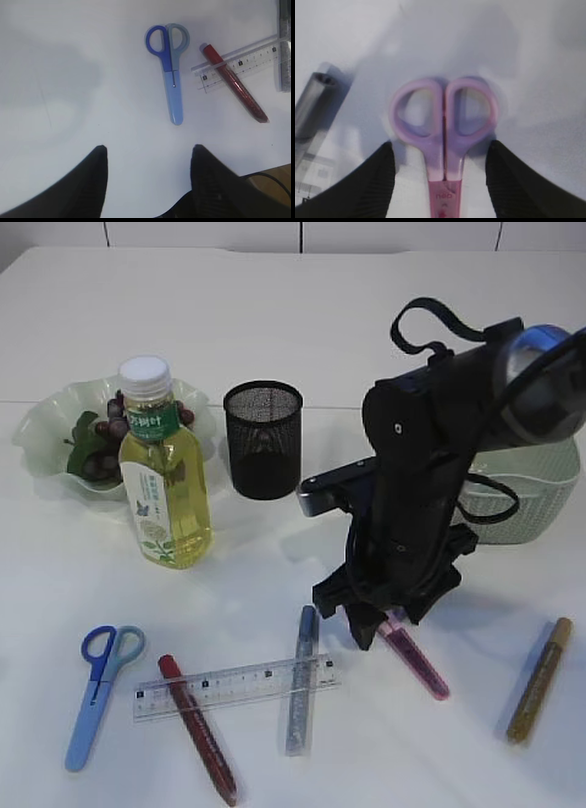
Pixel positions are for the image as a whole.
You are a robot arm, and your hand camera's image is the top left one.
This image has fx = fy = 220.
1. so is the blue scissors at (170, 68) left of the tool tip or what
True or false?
False.
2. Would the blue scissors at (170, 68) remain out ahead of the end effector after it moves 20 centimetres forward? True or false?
False.
